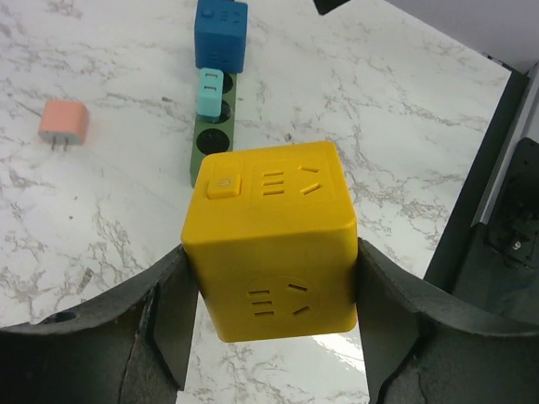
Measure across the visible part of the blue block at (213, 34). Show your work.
True span ~ 5.7 cm
Edges: (194, 33), (245, 36)
Span in pixels = sqrt((245 - 194)**2 + (36 - 33)**2) = 51 px
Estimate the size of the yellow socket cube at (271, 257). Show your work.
True span ~ 7.9 cm
Edges: (261, 149), (279, 337)
Span in pixels = sqrt((279 - 261)**2 + (337 - 149)**2) = 189 px
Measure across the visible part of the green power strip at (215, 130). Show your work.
True span ~ 4.6 cm
Edges: (194, 128), (234, 132)
Span in pixels = sqrt((234 - 194)**2 + (132 - 128)**2) = 40 px
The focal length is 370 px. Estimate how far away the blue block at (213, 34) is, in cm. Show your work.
Distance from the camera = focal length * true span / span in pixels = 370 * 5.7 / 51 = 41.4 cm
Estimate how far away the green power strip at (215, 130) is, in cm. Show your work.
Distance from the camera = focal length * true span / span in pixels = 370 * 4.6 / 40 = 42.5 cm
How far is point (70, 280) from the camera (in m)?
0.355
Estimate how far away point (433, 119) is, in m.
0.527
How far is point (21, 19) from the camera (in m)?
0.482
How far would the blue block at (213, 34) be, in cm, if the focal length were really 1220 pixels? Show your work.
Distance from the camera = focal length * true span / span in pixels = 1220 * 5.7 / 51 = 136.4 cm
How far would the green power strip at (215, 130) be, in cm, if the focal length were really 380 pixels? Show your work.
Distance from the camera = focal length * true span / span in pixels = 380 * 4.6 / 40 = 43.7 cm
